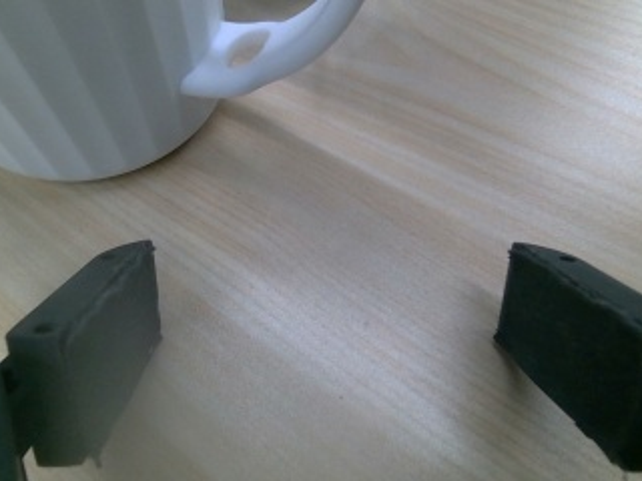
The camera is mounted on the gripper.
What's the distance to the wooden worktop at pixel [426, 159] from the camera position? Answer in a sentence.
From the lens, the wooden worktop at pixel [426, 159] is about 0.130 metres away.
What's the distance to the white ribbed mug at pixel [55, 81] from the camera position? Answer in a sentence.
From the lens, the white ribbed mug at pixel [55, 81] is about 0.085 metres away.
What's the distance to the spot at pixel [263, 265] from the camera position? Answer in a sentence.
From the lens, the spot at pixel [263, 265] is about 0.110 metres away.
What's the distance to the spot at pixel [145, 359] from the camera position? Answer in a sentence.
From the lens, the spot at pixel [145, 359] is about 0.092 metres away.
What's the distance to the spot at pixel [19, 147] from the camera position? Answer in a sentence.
From the lens, the spot at pixel [19, 147] is about 0.099 metres away.
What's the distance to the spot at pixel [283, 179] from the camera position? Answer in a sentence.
From the lens, the spot at pixel [283, 179] is about 0.123 metres away.
